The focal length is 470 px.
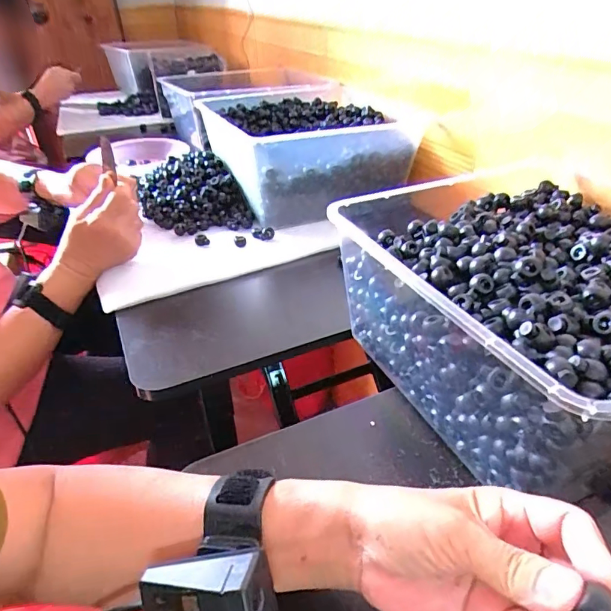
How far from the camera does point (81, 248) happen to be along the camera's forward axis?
0.60 metres

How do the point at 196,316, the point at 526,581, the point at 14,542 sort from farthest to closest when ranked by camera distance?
the point at 196,316 > the point at 14,542 > the point at 526,581

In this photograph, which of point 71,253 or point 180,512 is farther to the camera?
point 71,253

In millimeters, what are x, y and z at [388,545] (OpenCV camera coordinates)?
(41, 118, 230)

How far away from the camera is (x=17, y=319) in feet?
1.76

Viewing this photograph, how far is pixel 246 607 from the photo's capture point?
21.5 centimetres

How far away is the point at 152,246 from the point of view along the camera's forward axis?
66.8cm

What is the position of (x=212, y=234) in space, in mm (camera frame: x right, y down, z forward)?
(-138, -105, 696)

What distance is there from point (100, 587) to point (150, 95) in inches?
53.29

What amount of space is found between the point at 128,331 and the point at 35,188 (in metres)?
0.36

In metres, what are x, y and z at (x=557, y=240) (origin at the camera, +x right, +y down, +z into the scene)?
(0.236, -0.061, 0.436)

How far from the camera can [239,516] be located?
266mm

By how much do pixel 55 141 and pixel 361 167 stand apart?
1.00 m

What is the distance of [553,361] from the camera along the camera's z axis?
0.29 m

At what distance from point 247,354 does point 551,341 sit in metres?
0.29

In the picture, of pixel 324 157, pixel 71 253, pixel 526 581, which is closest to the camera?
pixel 526 581

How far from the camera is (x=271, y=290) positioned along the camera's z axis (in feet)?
1.95

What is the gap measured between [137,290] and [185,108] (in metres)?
0.65

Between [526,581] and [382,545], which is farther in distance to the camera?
[382,545]

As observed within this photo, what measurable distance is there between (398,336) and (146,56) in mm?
1437

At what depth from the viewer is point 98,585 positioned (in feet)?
0.90

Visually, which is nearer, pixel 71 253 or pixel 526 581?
pixel 526 581

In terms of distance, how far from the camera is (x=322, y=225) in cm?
73.0
